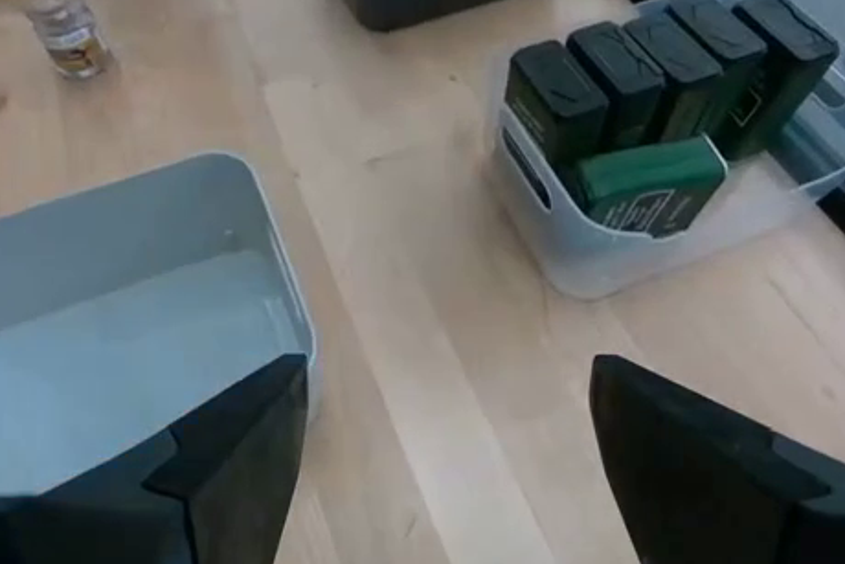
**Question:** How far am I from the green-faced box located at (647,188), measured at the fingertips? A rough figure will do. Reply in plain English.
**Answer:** 24 cm.

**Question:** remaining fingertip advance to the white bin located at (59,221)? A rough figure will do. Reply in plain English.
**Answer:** 19 cm forward.

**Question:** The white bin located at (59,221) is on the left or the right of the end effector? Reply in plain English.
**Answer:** Pretty sure it's left.

